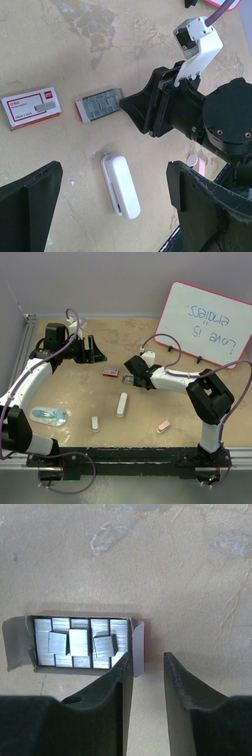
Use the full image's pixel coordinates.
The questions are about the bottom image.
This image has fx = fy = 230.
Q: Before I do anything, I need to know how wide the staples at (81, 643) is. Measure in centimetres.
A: About 1.3 centimetres.
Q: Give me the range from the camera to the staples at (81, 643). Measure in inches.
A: About 6.0 inches.
